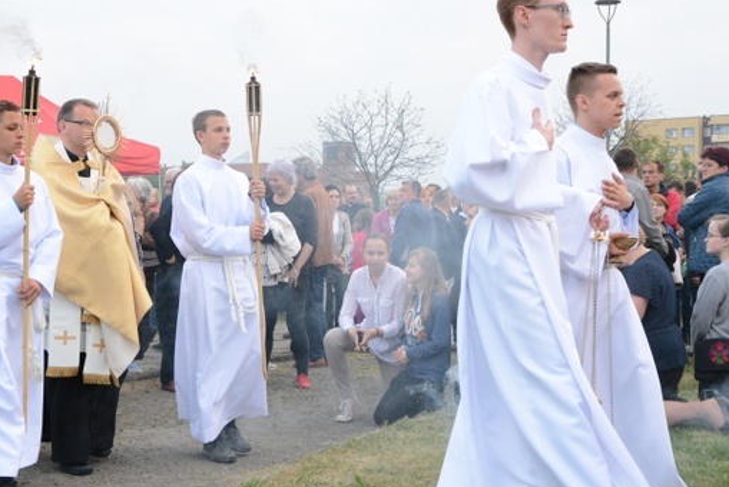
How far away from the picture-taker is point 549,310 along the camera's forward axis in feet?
14.5

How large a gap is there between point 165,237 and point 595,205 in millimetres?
6571

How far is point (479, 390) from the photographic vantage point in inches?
181

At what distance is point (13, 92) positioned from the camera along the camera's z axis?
49.7ft

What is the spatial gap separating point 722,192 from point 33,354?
19.6 feet

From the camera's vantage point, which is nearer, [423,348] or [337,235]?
[423,348]

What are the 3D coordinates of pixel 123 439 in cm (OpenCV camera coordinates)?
(-172, 139, 803)

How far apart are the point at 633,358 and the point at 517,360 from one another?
852 millimetres

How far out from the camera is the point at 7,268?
617 cm

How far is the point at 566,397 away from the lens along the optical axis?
4302 millimetres

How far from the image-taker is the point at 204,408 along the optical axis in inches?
288

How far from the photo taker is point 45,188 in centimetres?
654

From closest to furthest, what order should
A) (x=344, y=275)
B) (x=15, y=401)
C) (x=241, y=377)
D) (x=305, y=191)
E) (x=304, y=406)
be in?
(x=15, y=401) → (x=241, y=377) → (x=304, y=406) → (x=305, y=191) → (x=344, y=275)

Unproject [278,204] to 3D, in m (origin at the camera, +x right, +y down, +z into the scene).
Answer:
(-0.85, -0.39, 11.00)

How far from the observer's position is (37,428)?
6.26 metres

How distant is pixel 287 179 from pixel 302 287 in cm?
117

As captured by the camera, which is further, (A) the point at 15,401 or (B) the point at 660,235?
(B) the point at 660,235

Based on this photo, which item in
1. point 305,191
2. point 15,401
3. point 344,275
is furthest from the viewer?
point 344,275

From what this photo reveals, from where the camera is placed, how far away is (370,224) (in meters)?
13.9

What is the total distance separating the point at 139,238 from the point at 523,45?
7.56 metres

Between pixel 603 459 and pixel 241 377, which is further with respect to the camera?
pixel 241 377

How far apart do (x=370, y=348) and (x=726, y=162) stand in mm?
3600

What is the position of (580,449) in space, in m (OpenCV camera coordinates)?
(0.81, 0.77, 4.25)
